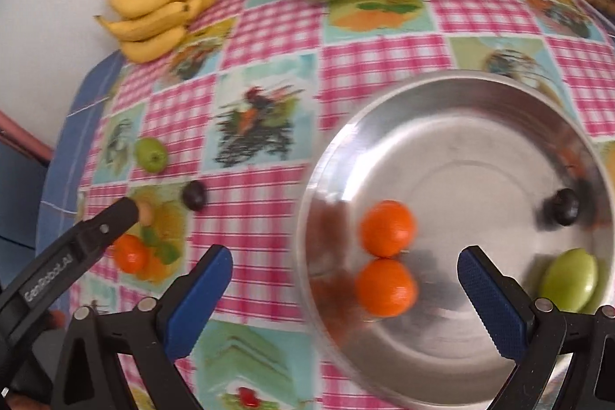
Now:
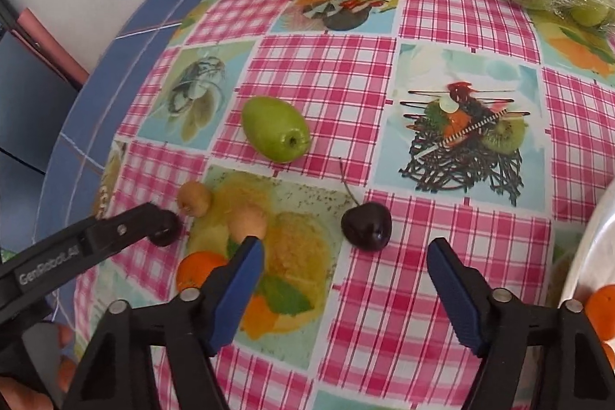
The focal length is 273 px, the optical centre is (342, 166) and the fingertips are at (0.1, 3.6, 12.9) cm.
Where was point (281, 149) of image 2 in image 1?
[151, 165]
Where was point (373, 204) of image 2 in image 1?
[193, 182]
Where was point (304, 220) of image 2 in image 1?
[172, 204]
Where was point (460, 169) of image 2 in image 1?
[248, 146]
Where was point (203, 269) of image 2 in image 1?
[130, 251]
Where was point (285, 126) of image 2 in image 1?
[149, 150]
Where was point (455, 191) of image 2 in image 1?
[244, 162]
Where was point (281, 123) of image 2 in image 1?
[148, 150]
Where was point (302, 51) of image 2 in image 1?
[169, 100]
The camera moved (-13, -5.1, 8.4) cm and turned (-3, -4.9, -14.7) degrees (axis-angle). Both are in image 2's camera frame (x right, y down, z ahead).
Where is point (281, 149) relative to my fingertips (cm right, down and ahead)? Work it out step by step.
In image 1: (151, 165)
Lens distortion: too large to triangulate
Depth by eye ≈ 15.7 cm
Right of the camera = (x − centre x) × depth / focal length = (281 − 342) × 15.7 / 273 = -3.5 cm
Down from the camera = (y − centre y) × depth / focal length = (149 − 166) × 15.7 / 273 = -1.0 cm
From the fingertips = (right, down, depth) − fingertips = (-3.5, -1.0, 15.7) − (0.1, 3.6, 12.9) = (-3.6, -4.6, 2.8) cm
If I closed now, would that point be between the fingertips? no
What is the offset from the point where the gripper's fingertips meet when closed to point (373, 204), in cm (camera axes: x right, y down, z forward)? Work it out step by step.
In image 1: (193, 182)
Lens distortion: too large to triangulate
Depth by eye ≈ 14.5 cm
Right of the camera = (x − centre x) × depth / focal length = (373 − 342) × 14.5 / 273 = 1.6 cm
Down from the camera = (y − centre y) × depth / focal length = (204 − 166) × 14.5 / 273 = 2.0 cm
From the fingertips = (right, down, depth) − fingertips = (1.6, 2.0, 14.5) − (0.1, 3.6, 12.9) = (1.5, -1.6, 1.6) cm
If I closed now, would that point be between the fingertips? no
